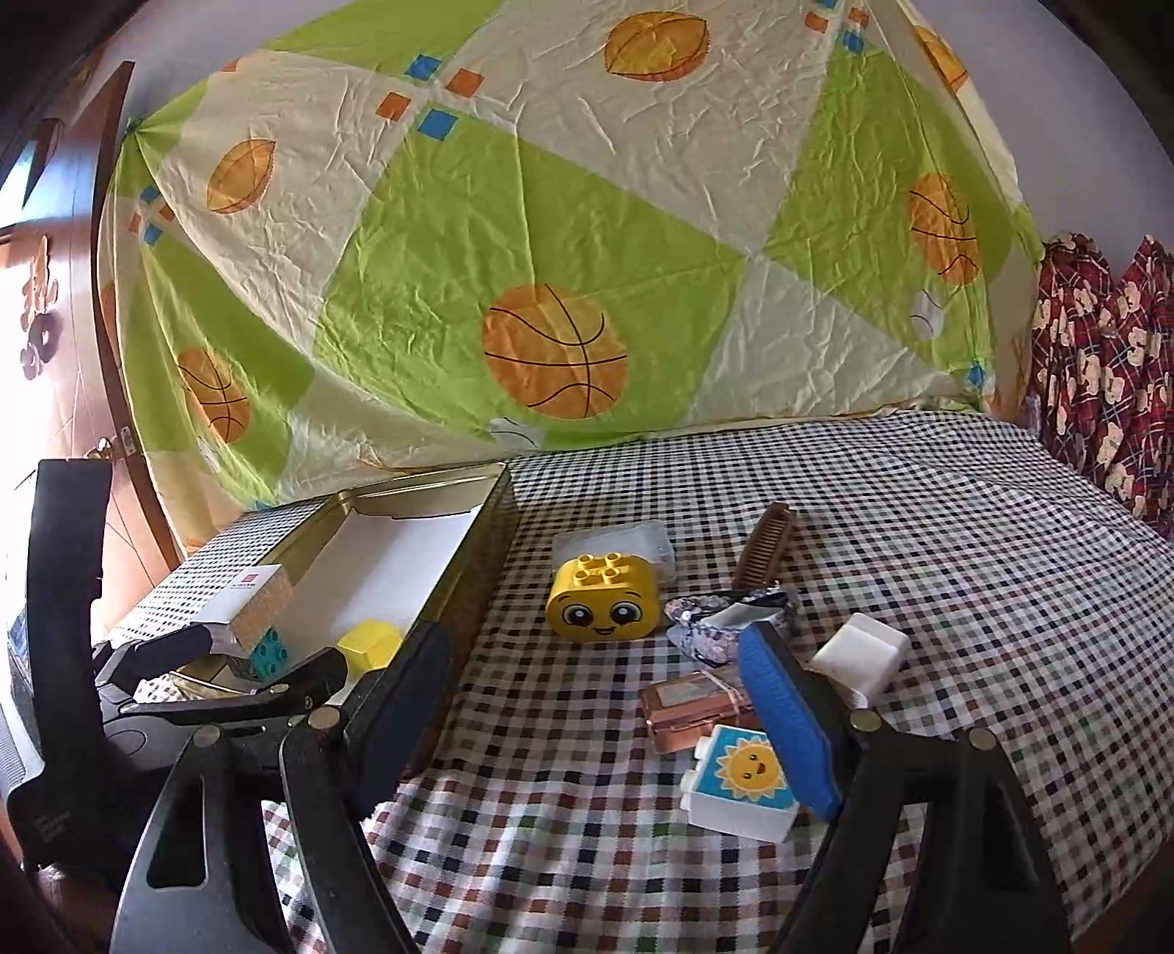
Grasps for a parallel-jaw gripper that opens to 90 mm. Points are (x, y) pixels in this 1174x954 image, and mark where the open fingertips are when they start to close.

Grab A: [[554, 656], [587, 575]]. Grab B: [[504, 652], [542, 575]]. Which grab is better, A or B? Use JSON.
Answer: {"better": "A", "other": "misses"}

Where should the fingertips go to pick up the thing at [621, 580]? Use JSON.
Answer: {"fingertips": [[533, 624], [678, 599]]}

